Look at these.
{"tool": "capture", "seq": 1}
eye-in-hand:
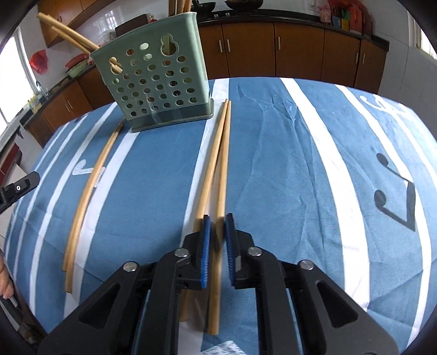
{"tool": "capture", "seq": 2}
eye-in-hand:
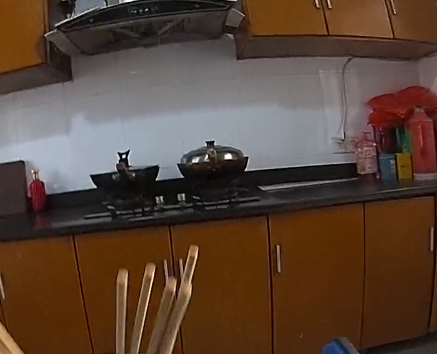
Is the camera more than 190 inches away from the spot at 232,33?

No.

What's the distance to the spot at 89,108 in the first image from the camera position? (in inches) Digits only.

52.1

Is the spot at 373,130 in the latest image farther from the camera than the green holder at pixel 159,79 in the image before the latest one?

Yes.

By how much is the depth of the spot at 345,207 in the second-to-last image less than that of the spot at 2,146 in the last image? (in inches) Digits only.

70.2

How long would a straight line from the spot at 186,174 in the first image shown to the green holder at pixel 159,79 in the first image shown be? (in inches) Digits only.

4.6

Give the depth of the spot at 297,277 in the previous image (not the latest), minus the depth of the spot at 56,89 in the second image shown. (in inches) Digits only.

-73.2

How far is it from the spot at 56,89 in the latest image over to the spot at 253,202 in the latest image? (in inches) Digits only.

47.6

